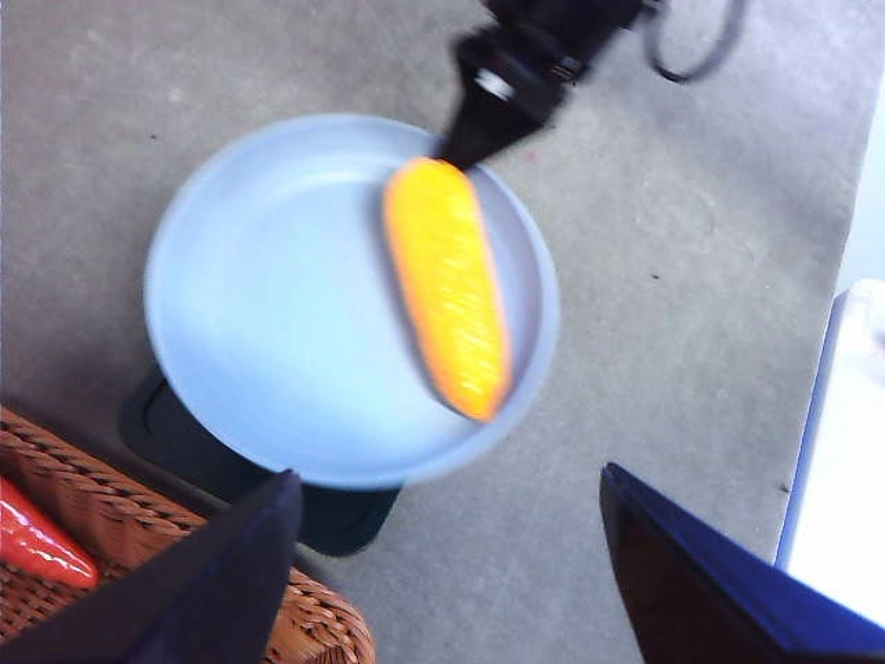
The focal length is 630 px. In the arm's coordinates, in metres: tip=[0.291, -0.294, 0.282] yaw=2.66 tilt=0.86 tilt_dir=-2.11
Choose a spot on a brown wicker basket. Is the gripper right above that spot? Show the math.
Brown wicker basket: at (125, 522)
Spot straight below the gripper: (427, 610)
Offset right in the image ≈ -0.146 m
Offset up in the image ≈ 0.034 m
Image right, in the arm's axes = (cos(yaw), sin(yaw)) = (cos(2.66), sin(2.66)) = (-0.886, 0.463)
Image up, in the arm's axes = (-sin(yaw), cos(yaw)) = (-0.463, -0.886)
Move = offset right × image right + offset up × image up = -0.146 × (-0.886, 0.463) + 0.034 × (-0.463, -0.886) = (0.114, -0.098) m
Target = tip + move = (0.291, -0.294) + (0.114, -0.098) = (0.405, -0.392) m
Length of the move = √(0.114² + (-0.098)²) = 0.150 m
Lined up (within 0.02 m)? 0.150 ≥ 0.02, so no
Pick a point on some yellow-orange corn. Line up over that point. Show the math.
Yellow-orange corn: at (437, 242)
Spot straight below the gripper: (427, 610)
Offset right in the image ≈ 0.000 m
Offset up in the image ≈ 0.153 m
Image right, in the arm's axes = (cos(yaw), sin(yaw)) = (cos(2.66), sin(2.66)) = (-0.886, 0.463)
Image up, in the arm's axes = (-sin(yaw), cos(yaw)) = (-0.463, -0.886)
Move = offset right × image right + offset up × image up = 0.000 × (-0.886, 0.463) + 0.153 × (-0.463, -0.886) = (-0.071, -0.136) m
Target = tip + move = (0.291, -0.294) + (-0.071, -0.136) = (0.220, -0.430) m
Length of the move = √((-0.071)² + (-0.136)²) = 0.153 m
Lined up already (within 0.02 m)? 0.153 ≥ 0.02, so no
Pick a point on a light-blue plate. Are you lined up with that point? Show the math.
Light-blue plate: at (281, 338)
Spot straight below the gripper: (427, 610)
Offset right in the image ≈ -0.078 m
Offset up in the image ≈ 0.119 m
Image right, in the arm's axes = (cos(yaw), sin(yaw)) = (cos(2.66), sin(2.66)) = (-0.886, 0.463)
Image up, in the arm's axes = (-sin(yaw), cos(yaw)) = (-0.463, -0.886)
Move = offset right × image right + offset up × image up = -0.078 × (-0.886, 0.463) + 0.119 × (-0.463, -0.886) = (0.014, -0.142) m
Target = tip + move = (0.291, -0.294) + (0.014, -0.142) = (0.305, -0.436) m
Length of the move = √(0.014² + (-0.142)²) = 0.143 m
Lined up (within 0.02 m)? 0.143 ≥ 0.02, so no
